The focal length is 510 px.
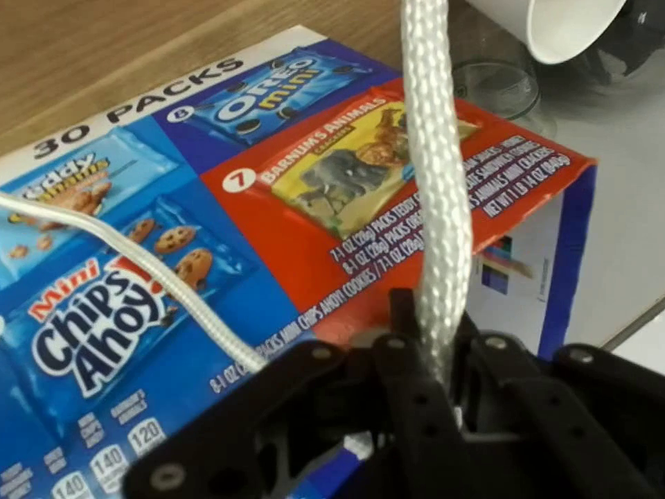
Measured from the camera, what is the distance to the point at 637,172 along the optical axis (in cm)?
37.0

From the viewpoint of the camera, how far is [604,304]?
31.6 centimetres

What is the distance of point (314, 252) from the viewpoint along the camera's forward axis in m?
0.191

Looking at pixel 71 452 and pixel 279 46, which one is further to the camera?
pixel 279 46

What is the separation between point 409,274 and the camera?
0.177 m

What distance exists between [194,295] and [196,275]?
0.033 feet

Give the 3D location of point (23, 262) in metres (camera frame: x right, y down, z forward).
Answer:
(-0.131, 0.005, 0.215)

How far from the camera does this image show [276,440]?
0.105 m

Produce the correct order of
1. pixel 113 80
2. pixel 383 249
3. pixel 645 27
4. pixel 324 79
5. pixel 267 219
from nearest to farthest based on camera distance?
pixel 383 249
pixel 267 219
pixel 324 79
pixel 113 80
pixel 645 27

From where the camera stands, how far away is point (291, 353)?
12.0cm

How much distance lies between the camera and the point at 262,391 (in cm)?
10.6

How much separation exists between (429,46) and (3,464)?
0.594 ft

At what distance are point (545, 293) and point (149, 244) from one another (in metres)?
0.184

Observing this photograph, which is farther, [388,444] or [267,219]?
[267,219]

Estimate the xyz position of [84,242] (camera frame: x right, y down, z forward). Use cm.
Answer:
(-10.5, -0.3, 21.6)

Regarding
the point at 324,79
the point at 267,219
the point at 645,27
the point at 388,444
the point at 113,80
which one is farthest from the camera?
the point at 645,27

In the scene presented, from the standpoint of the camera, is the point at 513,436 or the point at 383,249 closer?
the point at 513,436

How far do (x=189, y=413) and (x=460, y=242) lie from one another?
0.324 ft

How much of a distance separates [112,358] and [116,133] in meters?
0.140

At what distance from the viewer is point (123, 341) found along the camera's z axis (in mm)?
182

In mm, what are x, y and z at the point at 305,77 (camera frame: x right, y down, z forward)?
(-15, -94, 277)

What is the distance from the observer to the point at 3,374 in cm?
18.2

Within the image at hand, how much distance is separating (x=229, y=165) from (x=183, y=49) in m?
0.122
